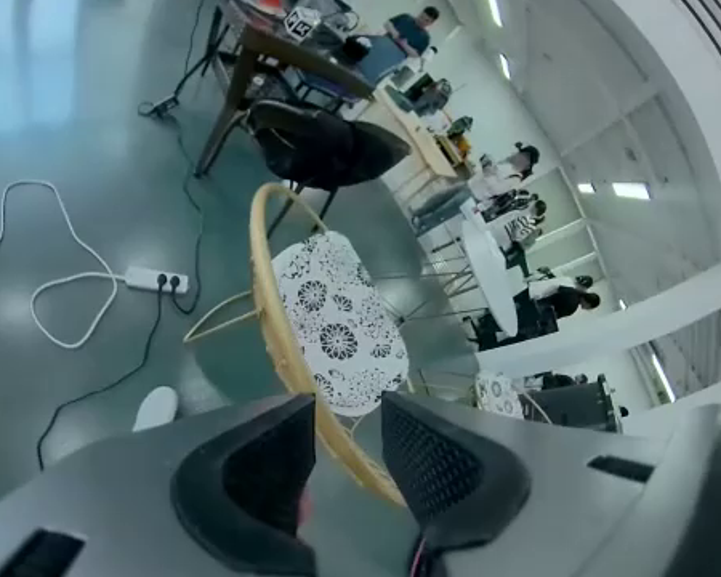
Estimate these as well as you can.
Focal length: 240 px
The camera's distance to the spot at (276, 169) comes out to 57 cm.
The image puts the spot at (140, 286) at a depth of 61 cm.
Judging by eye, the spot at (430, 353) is 166 cm from the camera.
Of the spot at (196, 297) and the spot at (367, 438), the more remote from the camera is the spot at (367, 438).
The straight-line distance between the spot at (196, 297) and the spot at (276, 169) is 52 cm.
